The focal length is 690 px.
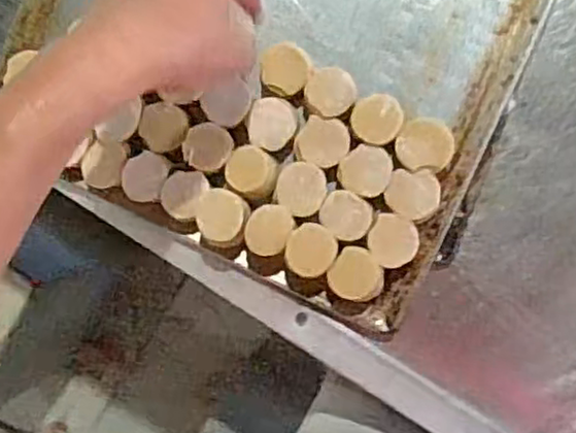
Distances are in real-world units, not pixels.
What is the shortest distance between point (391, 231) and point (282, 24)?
0.159 meters

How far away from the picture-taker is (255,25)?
0.467m

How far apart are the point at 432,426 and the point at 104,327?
1.078 m

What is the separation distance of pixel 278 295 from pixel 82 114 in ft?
0.689

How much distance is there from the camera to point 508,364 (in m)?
0.470

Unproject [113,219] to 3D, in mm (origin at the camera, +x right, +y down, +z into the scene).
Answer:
(-123, 1, 489)

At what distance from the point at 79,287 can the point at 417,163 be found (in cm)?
112.3

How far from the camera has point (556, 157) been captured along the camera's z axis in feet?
1.499

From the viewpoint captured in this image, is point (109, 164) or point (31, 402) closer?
point (109, 164)

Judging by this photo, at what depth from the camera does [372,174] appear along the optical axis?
0.446 m

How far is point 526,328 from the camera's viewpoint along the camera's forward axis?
0.466 m

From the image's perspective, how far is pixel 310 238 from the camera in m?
0.443

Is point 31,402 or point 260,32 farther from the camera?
point 31,402

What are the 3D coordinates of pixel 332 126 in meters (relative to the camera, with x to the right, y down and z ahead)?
(0.029, -0.059, 0.448)

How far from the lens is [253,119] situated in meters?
0.456

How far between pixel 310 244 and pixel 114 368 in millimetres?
1117

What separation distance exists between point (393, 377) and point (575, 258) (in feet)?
0.476

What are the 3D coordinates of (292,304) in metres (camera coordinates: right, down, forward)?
(0.003, 0.060, 0.486)

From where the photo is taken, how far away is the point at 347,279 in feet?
1.468

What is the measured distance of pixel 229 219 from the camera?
0.447 m

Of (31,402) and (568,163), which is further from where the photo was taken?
(31,402)
